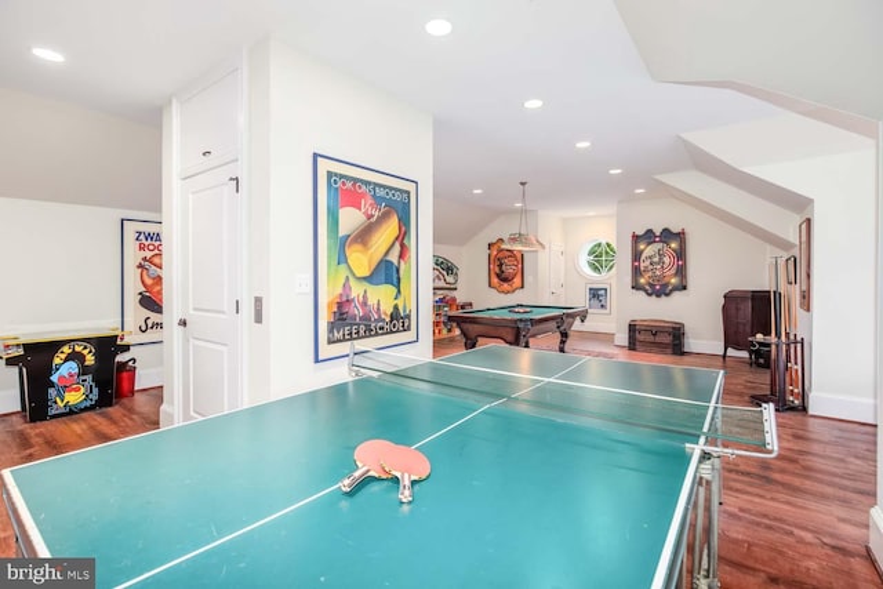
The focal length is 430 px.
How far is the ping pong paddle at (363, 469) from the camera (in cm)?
100.8
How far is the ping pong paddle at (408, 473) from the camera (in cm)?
99.2
